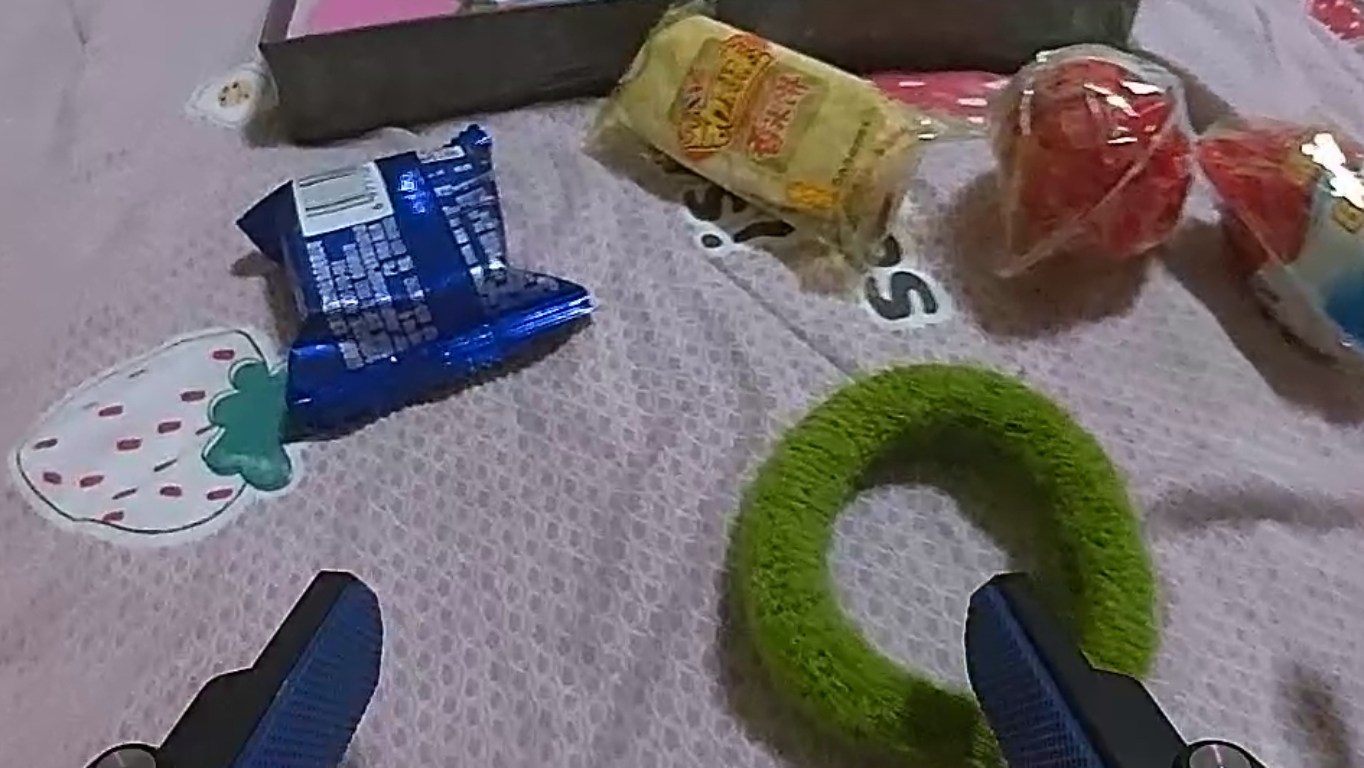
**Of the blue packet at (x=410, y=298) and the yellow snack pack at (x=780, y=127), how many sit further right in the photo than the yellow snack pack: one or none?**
none

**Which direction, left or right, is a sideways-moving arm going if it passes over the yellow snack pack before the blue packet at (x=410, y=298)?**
left

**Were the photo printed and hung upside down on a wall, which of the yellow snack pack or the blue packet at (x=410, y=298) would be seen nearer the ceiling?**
the blue packet

